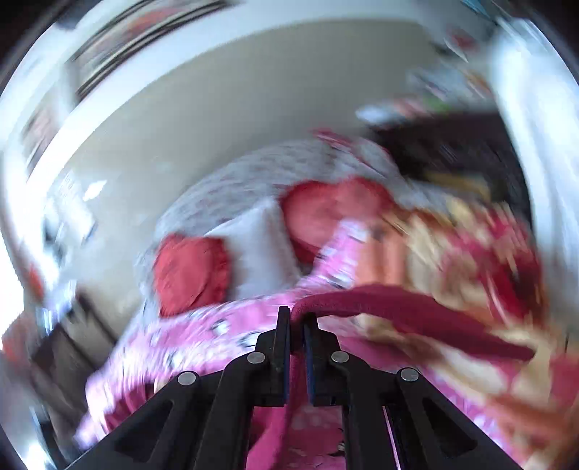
Input: distance from camera to the surface at column 111, row 276? A rough figure will do.
Output: 124 cm
Input: quick q: the blanket seen at column 217, row 325 under 30 cm from the cam? Answer yes or no.
Output: No
Input: Roughly how far is the surface at column 127, row 171 from the blanket seen at column 217, row 325 in the actual scene? A rough figure will do.
Output: 116 cm
Input: Which one is more in the foreground, the surface at column 283, row 175 or the surface at column 196, row 239?
Output: The surface at column 196, row 239
